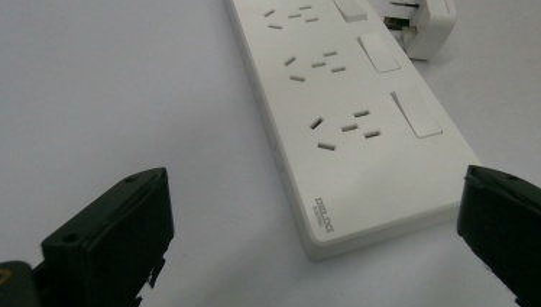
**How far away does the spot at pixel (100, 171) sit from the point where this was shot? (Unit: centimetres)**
Approximately 17.0 cm.

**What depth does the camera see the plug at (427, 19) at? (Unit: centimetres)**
Approximately 18.3 cm.

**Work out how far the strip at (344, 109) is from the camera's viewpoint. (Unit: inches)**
Approximately 6.1 in.

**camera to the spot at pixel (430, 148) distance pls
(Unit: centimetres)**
Approximately 14.2 cm.

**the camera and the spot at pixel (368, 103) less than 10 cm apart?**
No.

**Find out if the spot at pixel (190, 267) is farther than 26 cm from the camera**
No.

